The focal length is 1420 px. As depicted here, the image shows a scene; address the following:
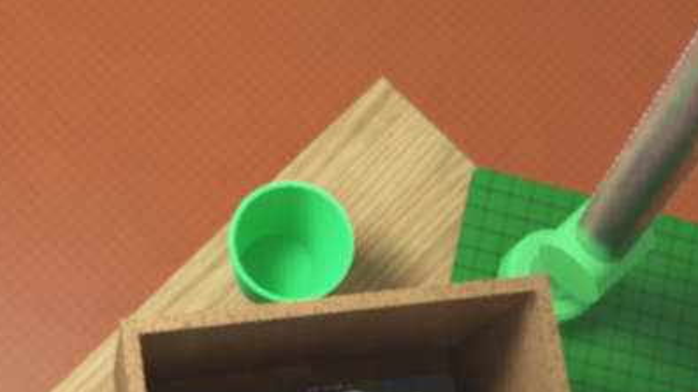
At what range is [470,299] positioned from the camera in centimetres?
87.4

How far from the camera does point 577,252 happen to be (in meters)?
0.963

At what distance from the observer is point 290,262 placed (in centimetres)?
107.6

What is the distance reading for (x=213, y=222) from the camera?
195.8cm
